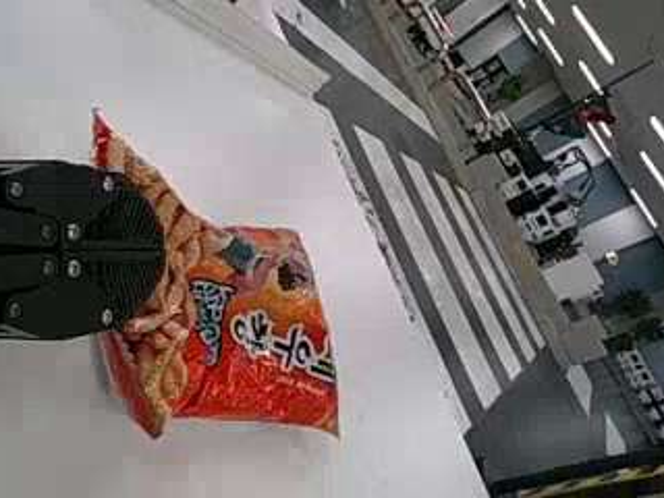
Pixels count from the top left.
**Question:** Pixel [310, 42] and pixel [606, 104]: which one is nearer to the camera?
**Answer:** pixel [310, 42]

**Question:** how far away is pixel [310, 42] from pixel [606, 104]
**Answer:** 410cm

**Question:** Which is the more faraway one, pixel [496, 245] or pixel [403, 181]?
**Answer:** pixel [496, 245]

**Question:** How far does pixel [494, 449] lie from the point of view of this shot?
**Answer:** 275cm

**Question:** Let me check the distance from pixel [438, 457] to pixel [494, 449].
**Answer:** 262cm

